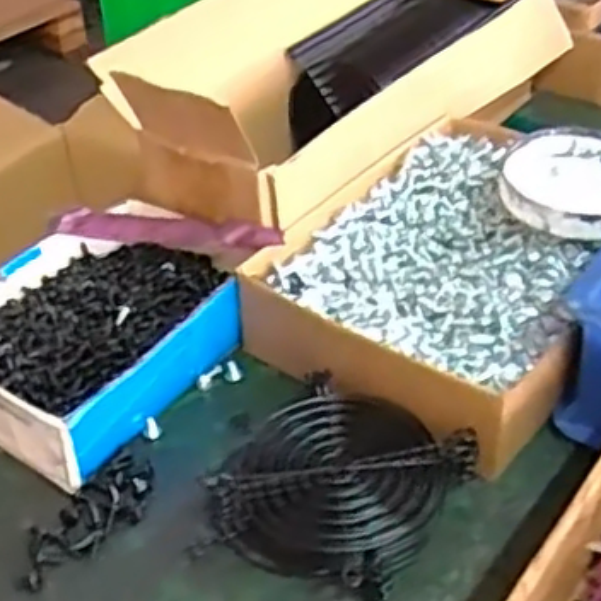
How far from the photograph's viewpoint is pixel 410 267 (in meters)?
0.561

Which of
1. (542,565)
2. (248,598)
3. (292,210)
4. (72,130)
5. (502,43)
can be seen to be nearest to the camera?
(542,565)

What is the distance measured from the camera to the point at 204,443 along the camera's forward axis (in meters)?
0.495

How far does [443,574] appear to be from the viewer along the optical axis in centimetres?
42.9

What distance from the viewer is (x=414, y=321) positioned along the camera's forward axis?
510 mm

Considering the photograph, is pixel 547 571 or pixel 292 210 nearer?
pixel 547 571

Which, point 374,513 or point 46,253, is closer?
point 374,513

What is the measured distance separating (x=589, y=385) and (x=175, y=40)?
322 millimetres

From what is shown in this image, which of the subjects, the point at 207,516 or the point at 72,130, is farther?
the point at 72,130

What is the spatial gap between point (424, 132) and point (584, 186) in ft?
0.348

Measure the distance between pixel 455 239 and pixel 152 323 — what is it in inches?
7.14

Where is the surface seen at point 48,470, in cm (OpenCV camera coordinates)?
(-12.0, 8.1, 46.2)

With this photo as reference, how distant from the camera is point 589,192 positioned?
0.561 metres

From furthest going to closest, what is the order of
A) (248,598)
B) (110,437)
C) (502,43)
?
(502,43) > (110,437) > (248,598)

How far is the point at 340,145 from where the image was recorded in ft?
1.824

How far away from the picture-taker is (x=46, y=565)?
0.434 meters

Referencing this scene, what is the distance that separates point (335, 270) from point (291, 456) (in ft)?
0.429

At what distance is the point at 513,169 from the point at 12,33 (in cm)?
209.7

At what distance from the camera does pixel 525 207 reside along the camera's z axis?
0.535m

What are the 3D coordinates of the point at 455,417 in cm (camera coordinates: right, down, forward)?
(7.1, 5.4, 45.5)

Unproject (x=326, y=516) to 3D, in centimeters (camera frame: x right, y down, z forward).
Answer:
(1.1, 9.3, 42.2)

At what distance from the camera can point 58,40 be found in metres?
2.478

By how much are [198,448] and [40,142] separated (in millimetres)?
568
